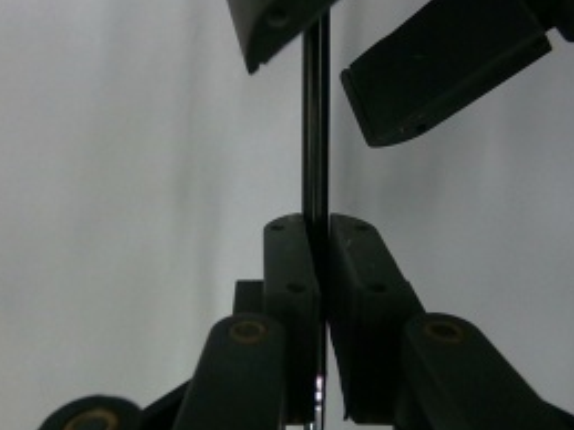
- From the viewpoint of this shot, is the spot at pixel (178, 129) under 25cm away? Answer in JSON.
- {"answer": true}
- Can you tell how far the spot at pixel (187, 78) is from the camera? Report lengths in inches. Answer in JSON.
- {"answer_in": 6.3}
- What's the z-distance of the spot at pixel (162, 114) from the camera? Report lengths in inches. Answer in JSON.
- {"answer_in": 6.3}
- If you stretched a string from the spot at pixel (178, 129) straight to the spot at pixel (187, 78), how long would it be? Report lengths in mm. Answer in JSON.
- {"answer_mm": 17}
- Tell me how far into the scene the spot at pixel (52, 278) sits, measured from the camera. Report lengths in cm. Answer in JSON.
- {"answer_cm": 15.9}
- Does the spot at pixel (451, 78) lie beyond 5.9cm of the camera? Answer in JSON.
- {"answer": true}
